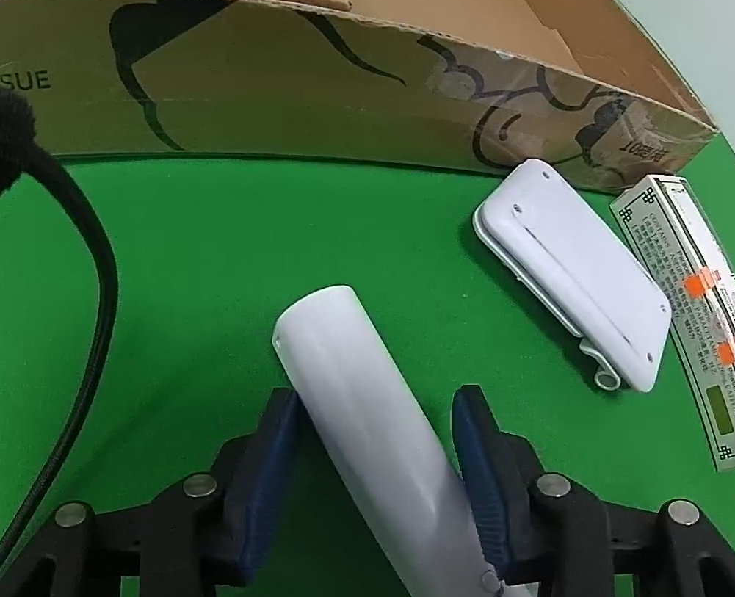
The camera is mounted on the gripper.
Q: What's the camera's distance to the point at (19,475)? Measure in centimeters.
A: Approximately 9.3cm.
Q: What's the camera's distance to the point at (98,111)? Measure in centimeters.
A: Approximately 11.7cm.
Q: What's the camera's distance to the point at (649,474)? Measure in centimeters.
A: Approximately 17.5cm.
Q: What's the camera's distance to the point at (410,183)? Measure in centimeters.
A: Approximately 18.8cm.
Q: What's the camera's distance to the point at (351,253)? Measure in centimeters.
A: Approximately 16.3cm.
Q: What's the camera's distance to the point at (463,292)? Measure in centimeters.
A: Approximately 17.5cm.
